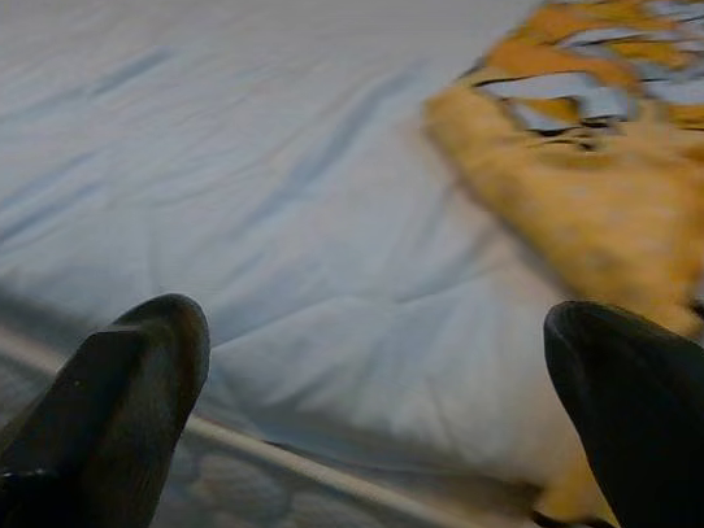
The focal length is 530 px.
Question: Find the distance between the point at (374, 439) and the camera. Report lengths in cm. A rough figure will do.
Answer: Roughly 26 centimeters from the viewpoint.

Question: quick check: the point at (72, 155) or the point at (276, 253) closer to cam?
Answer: The point at (276, 253) is the nearer one.

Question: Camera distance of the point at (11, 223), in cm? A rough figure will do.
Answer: It's about 34 centimeters away.

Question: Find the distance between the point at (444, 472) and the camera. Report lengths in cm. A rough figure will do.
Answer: Close to 25 centimeters.

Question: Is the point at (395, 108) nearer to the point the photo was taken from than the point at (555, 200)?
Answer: no

